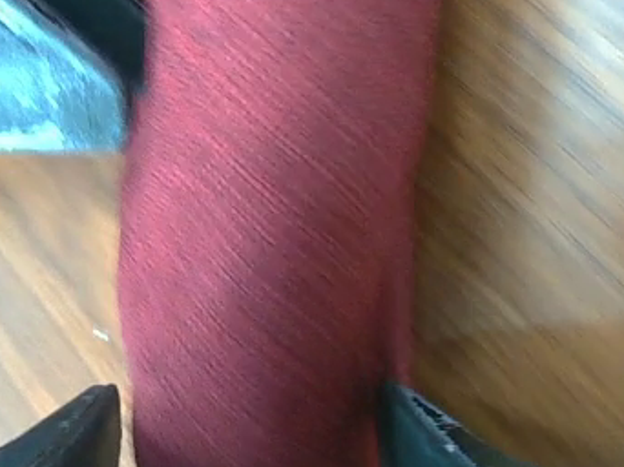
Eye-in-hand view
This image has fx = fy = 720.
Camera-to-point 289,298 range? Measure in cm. Somewhere near 11.7 centimeters.
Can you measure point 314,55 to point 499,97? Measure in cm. Straight line: 3.3 centimeters.
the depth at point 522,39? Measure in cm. Looks like 11.8 centimeters.
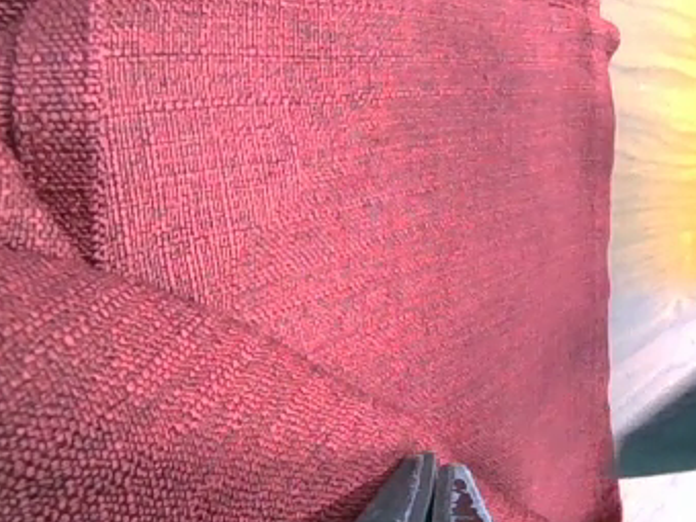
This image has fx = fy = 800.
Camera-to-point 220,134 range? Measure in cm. Somewhere near 12.1 centimeters.
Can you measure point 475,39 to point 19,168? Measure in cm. Straight line: 11.2 centimeters.
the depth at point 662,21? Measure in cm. Looks like 28.0 centimeters.
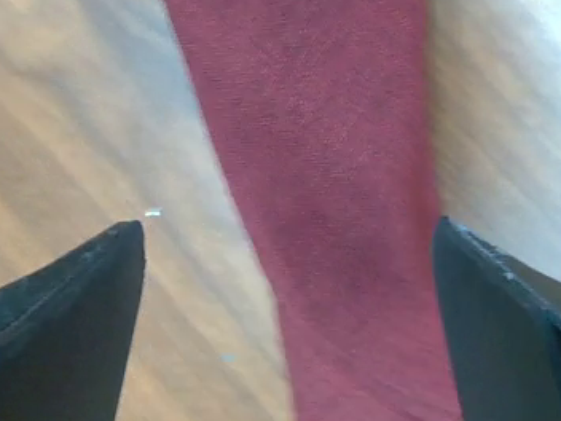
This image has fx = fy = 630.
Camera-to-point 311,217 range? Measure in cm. Somewhere near 19.2 centimeters.
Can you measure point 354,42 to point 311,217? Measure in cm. Straight line: 5.4 centimeters.
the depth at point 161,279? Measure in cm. Looks like 25.2 centimeters.
